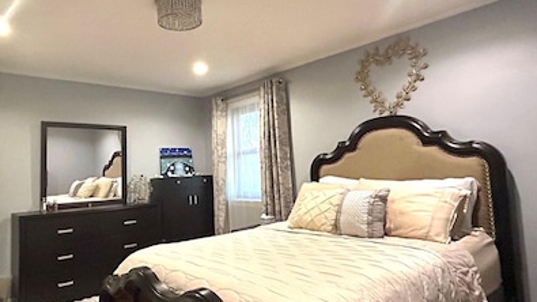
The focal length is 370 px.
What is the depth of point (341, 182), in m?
3.094
